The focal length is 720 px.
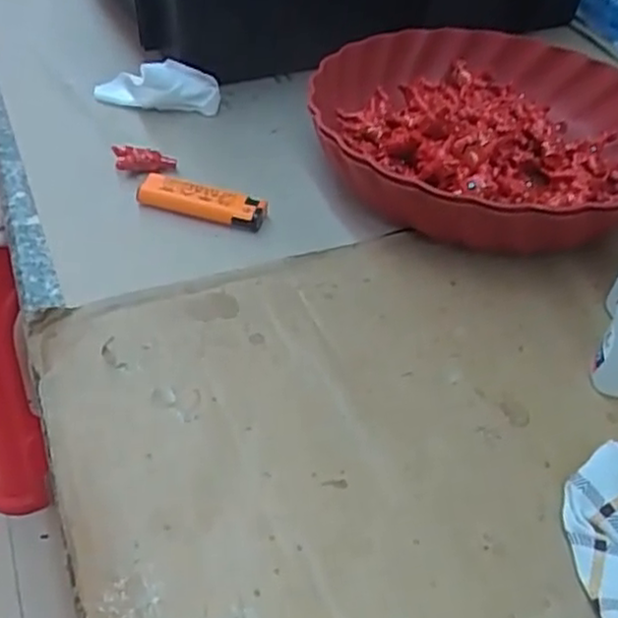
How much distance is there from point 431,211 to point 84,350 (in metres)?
0.20

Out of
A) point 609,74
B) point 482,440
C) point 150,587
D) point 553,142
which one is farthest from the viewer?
point 609,74

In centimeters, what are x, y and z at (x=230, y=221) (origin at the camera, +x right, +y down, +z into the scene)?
(-5.0, -5.5, 45.9)

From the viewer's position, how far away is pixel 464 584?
29.6 cm

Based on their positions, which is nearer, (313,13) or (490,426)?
(490,426)

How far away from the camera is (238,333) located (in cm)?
38.2

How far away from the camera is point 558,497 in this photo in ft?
1.06

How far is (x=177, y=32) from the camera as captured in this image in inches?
24.61

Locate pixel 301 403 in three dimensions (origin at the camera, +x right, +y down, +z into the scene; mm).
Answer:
(-4, 46, 353)

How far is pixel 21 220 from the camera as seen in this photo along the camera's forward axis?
1.472 ft

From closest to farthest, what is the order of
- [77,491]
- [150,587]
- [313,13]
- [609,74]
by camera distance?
[150,587] < [77,491] < [609,74] < [313,13]

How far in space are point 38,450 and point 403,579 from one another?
87.3 cm

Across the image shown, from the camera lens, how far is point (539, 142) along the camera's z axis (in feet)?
1.60

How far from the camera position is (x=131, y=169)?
19.18 inches

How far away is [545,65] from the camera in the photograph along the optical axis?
1.884 ft

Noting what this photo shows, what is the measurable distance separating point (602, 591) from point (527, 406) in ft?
0.32

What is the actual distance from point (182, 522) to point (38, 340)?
12.6cm

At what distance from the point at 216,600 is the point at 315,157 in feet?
1.08

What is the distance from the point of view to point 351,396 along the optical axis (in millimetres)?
359

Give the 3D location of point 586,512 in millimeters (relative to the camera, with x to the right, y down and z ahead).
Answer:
(120, 88, 313)

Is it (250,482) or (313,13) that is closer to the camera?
(250,482)

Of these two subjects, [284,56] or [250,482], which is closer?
[250,482]

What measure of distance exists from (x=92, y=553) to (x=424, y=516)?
140mm
